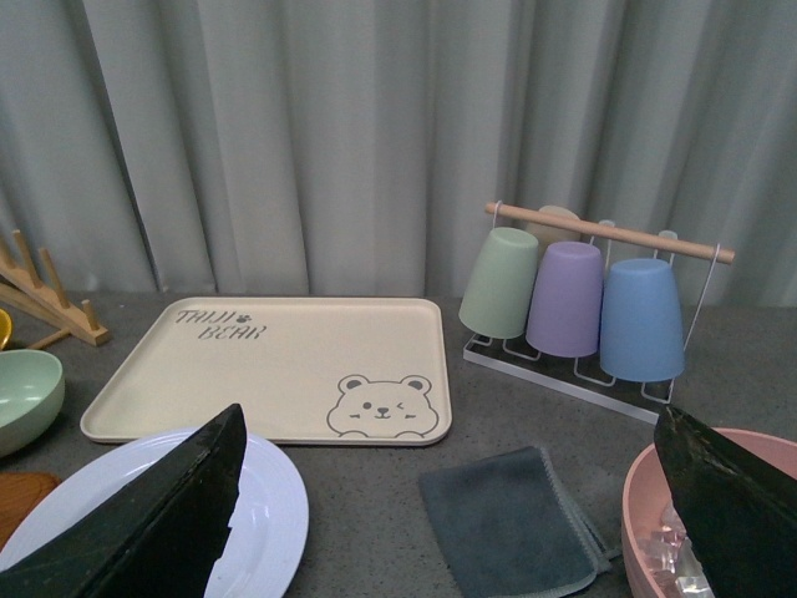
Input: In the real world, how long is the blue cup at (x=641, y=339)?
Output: Around 4.7 inches
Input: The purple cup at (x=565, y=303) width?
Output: Around 2.7 inches
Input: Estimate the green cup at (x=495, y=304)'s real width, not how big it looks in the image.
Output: Around 2.7 inches
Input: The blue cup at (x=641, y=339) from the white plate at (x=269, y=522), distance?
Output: Around 14.5 inches
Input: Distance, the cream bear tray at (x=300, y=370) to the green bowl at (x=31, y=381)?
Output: Around 11.2 inches
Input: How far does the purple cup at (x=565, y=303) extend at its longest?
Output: Around 4.6 inches
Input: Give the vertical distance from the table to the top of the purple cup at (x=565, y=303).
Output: Around 6.4 inches
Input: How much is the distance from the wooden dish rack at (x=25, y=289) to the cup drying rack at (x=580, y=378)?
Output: Around 28.4 inches
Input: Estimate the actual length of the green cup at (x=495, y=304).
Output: Around 4.8 inches
